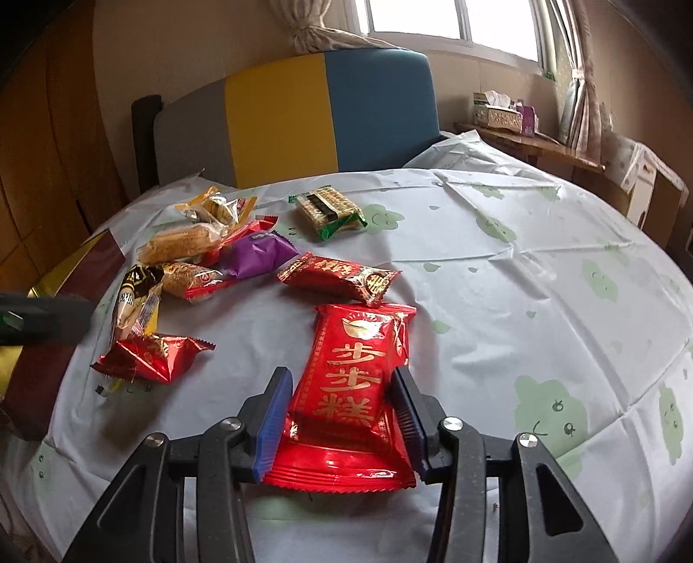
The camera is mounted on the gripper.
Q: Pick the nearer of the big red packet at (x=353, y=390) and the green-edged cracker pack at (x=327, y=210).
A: The big red packet.
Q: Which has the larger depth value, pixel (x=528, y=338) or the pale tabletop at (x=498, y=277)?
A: The pale tabletop at (x=498, y=277).
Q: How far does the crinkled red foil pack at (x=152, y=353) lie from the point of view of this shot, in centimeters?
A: 12.0 centimeters.
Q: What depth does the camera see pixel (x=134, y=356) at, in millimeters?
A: 111 millimeters.
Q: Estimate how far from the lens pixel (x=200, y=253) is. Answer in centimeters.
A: 20.9 centimeters.
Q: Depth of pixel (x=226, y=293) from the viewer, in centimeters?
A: 19.8 centimeters.
